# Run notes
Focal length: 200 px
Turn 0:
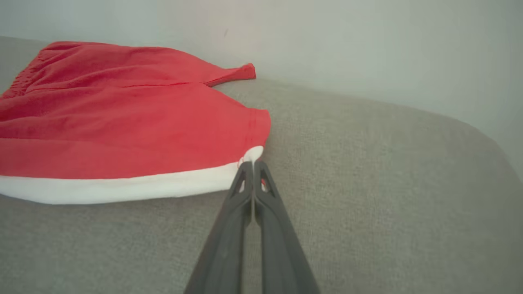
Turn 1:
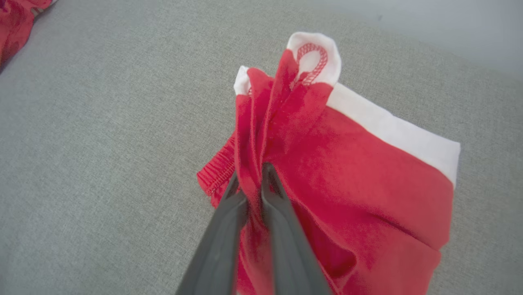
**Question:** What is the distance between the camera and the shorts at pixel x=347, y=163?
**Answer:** approximately 0.144 m

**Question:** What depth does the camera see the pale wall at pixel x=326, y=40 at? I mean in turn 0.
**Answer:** approximately 0.358 m

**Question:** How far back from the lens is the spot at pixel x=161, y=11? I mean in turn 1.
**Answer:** approximately 0.222 m

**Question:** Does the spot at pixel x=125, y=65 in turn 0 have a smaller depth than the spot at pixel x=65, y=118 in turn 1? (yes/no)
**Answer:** no

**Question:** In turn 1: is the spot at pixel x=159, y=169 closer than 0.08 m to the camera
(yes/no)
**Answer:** no

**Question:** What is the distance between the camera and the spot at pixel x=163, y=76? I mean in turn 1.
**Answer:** approximately 0.195 m

